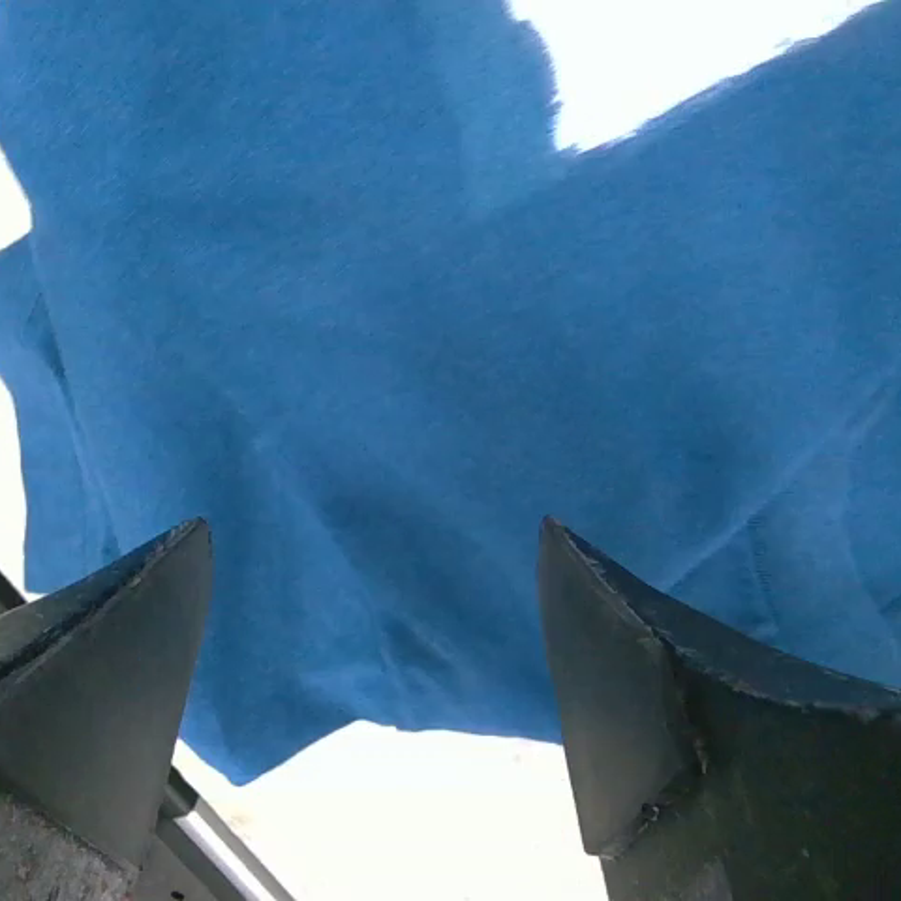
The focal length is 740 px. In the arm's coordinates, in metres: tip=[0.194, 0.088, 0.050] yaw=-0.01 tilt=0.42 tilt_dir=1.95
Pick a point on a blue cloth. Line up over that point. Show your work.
Blue cloth: at (316, 308)
Spot straight below the gripper: (402, 448)
Error right in the image ≈ -0.020 m
Error up in the image ≈ 0.034 m
Image right, in the arm's axes = (cos(yaw), sin(yaw)) = (cos(-0.01), sin(-0.01)) = (1.000, -0.010)
Image up, in the arm's axes = (-sin(yaw), cos(yaw)) = (0.010, 1.000)
Move = error right · image right + error up · image up = -0.020 · (1.000, -0.010) + 0.034 · (0.010, 1.000) = (-0.020, 0.034) m
Goal = tip + move = (0.194, 0.088) + (-0.020, 0.034) = (0.174, 0.122) m
Distance to move = √((-0.020)² + 0.034²) = 0.039 m
Already lined up (within 0.02 m)? 0.039 ≥ 0.02, so no
